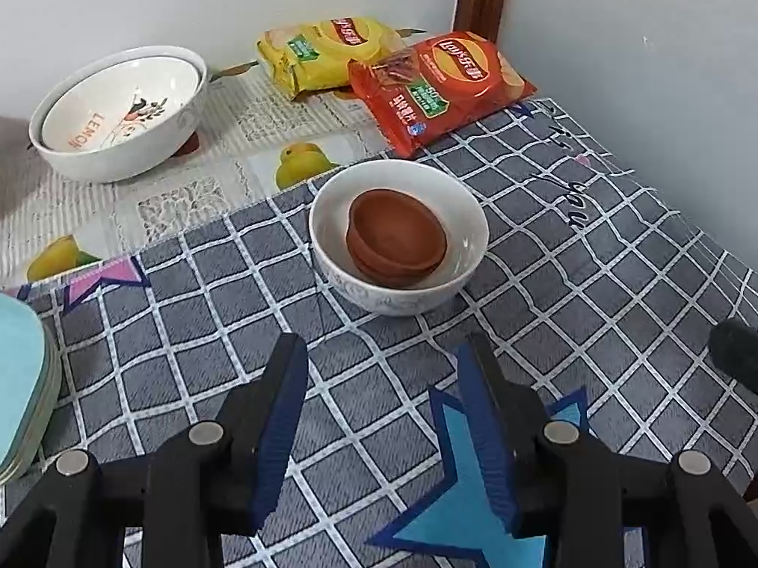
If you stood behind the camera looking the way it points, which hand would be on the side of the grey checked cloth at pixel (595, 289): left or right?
Right

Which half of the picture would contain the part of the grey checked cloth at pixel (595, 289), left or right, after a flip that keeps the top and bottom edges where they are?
Left

